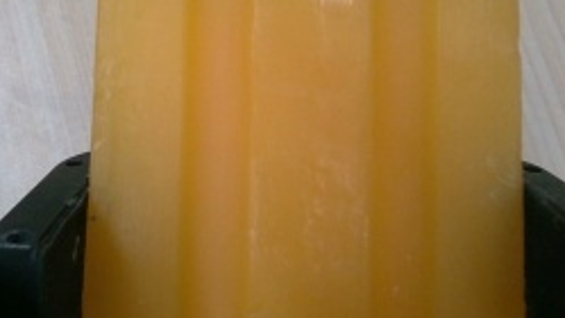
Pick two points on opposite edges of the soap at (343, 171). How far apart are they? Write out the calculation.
Actual size ≈ 6.5 cm
Opposite edges: (91, 171), (520, 171)
Apparent size = 520 - 91 = 429 px
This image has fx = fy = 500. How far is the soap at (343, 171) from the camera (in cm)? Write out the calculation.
Depth = focal length × actual size / apparent size = 500 × 6.5 / 429 = 7.6 cm
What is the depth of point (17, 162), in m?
0.186
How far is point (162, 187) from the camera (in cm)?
7.4
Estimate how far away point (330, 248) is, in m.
0.071
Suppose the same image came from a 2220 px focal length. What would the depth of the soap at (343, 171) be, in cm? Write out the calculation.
Depth = focal length × actual size / apparent size = 2220 × 6.5 / 429 = 33.6 cm
